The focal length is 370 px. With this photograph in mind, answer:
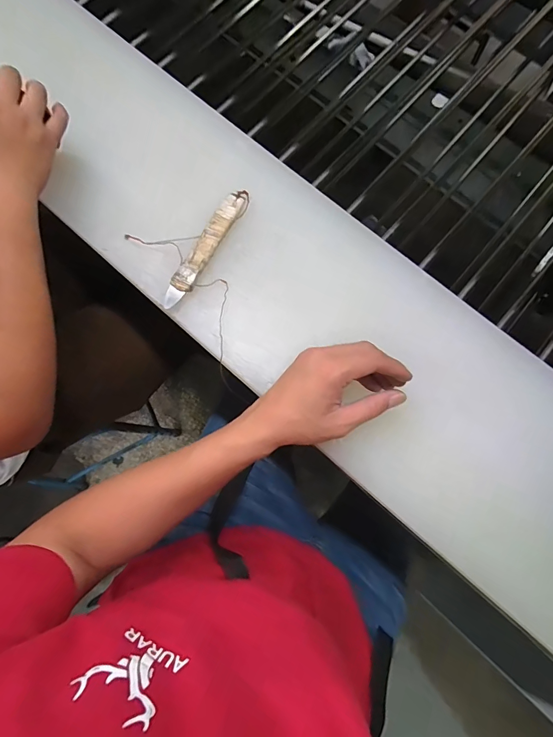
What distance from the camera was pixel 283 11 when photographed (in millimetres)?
922

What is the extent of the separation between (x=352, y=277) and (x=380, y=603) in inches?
17.40

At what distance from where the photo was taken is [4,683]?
19.3 cm

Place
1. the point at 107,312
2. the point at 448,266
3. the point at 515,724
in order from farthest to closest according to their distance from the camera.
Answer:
the point at 515,724 > the point at 448,266 > the point at 107,312

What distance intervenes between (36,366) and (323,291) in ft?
1.072

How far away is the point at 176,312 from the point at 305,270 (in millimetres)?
166

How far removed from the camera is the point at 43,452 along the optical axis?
0.550 meters

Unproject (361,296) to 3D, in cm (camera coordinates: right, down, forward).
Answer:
(10.4, -8.8, 45.5)

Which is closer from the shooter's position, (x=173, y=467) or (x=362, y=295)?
(x=173, y=467)

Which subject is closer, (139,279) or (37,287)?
(37,287)

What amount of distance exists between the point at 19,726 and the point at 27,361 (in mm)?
289

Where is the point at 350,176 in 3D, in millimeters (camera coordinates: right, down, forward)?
(177, -459, 890)

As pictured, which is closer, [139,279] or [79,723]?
[79,723]

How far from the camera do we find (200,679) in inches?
9.63

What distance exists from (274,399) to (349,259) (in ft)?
0.718

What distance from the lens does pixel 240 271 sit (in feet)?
1.476

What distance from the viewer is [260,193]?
1.541ft

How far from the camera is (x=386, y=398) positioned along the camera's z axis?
1.184ft

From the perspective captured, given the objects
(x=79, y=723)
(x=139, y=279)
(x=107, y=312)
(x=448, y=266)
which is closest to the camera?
(x=79, y=723)

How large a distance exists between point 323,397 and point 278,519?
10.61 inches

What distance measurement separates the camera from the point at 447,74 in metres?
0.849

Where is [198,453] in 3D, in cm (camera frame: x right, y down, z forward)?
(-7.8, 8.5, 37.1)

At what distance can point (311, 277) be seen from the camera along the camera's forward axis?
46.3cm
